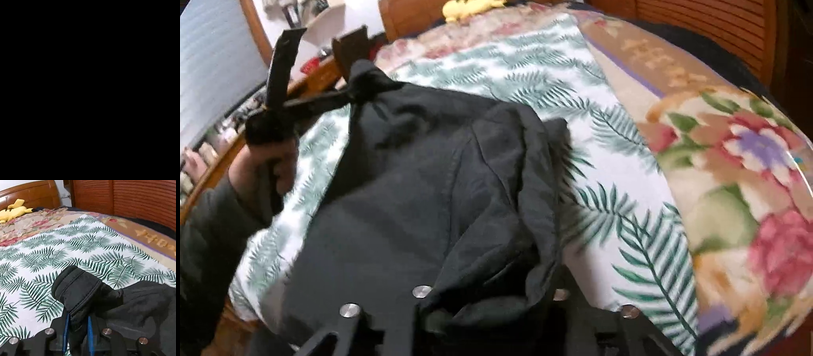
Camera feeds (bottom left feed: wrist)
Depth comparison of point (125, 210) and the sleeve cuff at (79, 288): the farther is point (125, 210).
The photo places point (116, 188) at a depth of 785mm.
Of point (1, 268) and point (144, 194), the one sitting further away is point (144, 194).
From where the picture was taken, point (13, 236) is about 791mm away.
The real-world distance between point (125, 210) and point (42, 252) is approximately 712mm.
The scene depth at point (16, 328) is 210mm.
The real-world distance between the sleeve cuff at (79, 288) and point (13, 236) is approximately 949mm.
